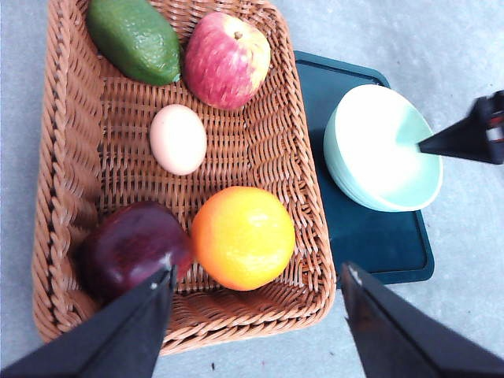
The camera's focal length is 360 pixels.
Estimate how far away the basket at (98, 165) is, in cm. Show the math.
Actual span ≈ 19.6 cm
Edge pixels: (38, 177), (316, 177)
Span in pixels = 316 - 38 = 278 px
Depth = focal length × actual span / span in pixels = 360 × 19.6 / 278 = 25.4 cm
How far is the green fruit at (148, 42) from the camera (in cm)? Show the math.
Actual span ≈ 6.5 cm
Edge pixels: (94, 42), (178, 42)
Span in pixels = 178 - 94 = 84 px
Depth = focal length × actual span / span in pixels = 360 × 6.5 / 84 = 27.9 cm
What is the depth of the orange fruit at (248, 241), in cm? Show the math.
Actual span ≈ 7.4 cm
Edge pixels: (207, 200), (280, 273)
Span in pixels = √((280 - 207)² + (273 - 200)²) = 103 px
Depth = focal length × actual span / span in pixels = 360 × 7.4 / 103 = 25.9 cm
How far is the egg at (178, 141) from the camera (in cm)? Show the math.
Actual span ≈ 5.6 cm
Edge pixels: (178, 105), (178, 174)
Span in pixels = 174 - 105 = 69 px
Depth = focal length × actual span / span in pixels = 360 × 5.6 / 69 = 29.2 cm
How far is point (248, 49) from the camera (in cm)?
28.6
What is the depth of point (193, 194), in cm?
30.4
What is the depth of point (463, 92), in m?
0.577
